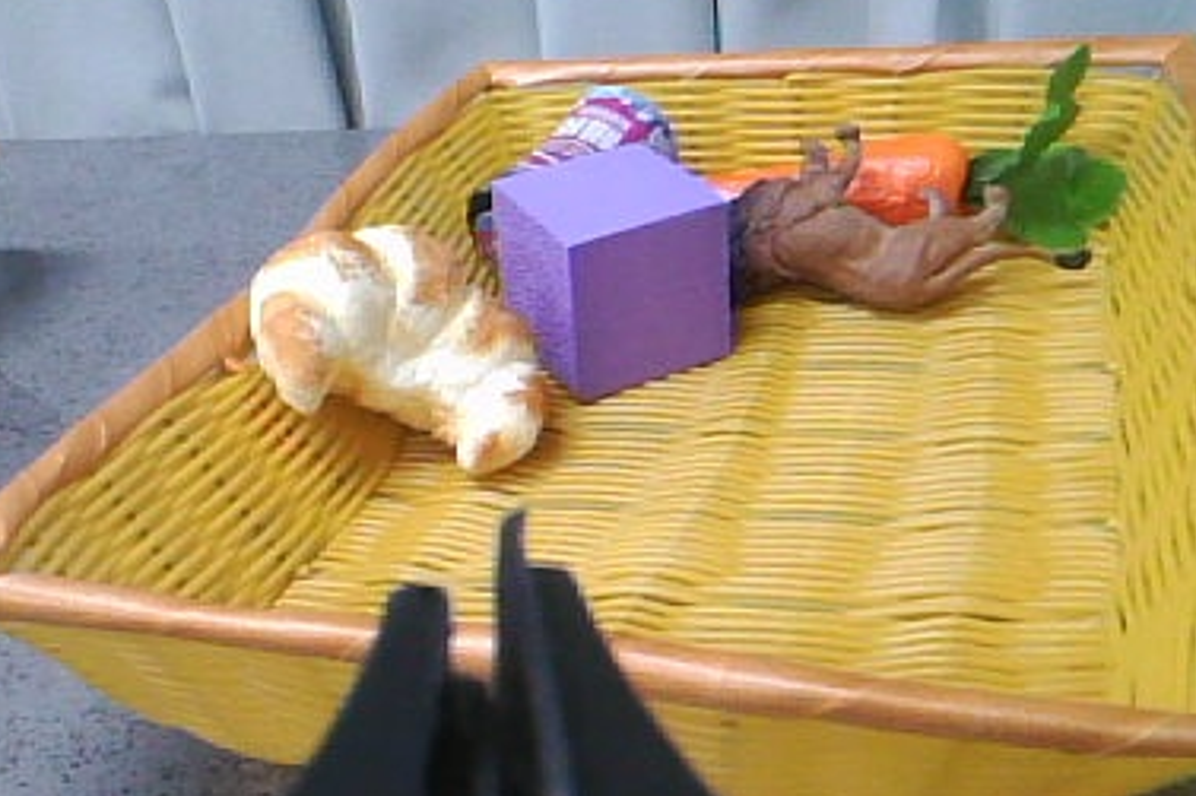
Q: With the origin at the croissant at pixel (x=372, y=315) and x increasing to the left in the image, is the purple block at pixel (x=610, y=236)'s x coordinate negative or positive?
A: Negative
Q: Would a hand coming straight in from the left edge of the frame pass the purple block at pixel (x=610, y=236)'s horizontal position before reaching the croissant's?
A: No
